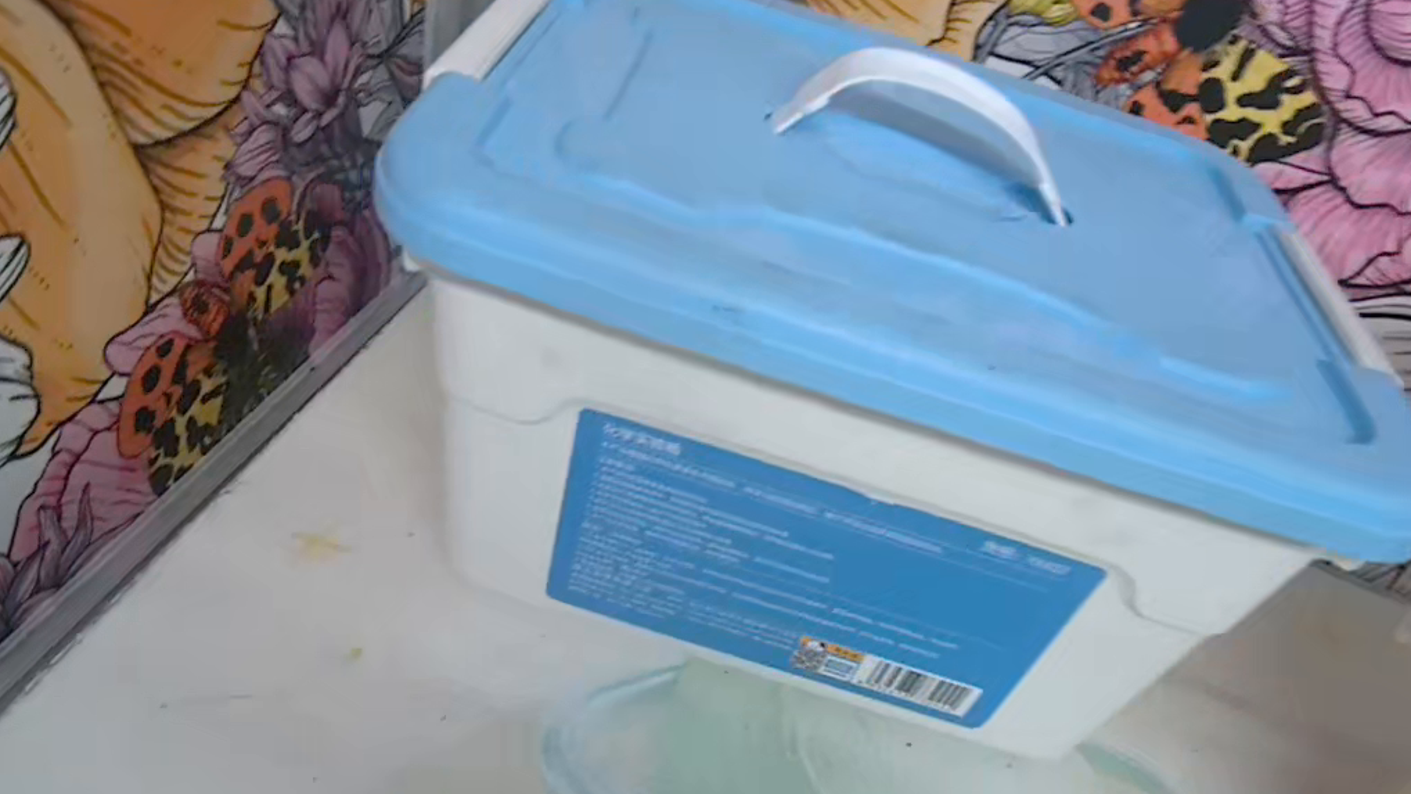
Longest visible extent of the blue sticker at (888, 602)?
17.7 cm

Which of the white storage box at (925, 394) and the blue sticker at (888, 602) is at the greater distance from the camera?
the blue sticker

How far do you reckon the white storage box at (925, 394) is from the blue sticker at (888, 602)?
10.3 cm

